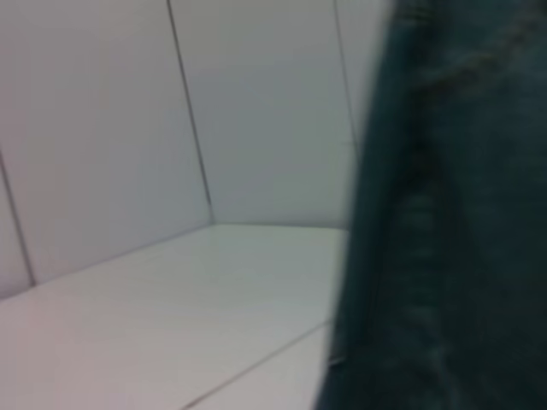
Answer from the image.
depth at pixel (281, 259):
0.783 m.
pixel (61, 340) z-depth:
0.620 m.
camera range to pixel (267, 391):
0.421 m.
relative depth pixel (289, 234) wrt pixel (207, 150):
-0.177 m.
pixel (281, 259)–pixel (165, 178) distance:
0.395 m.
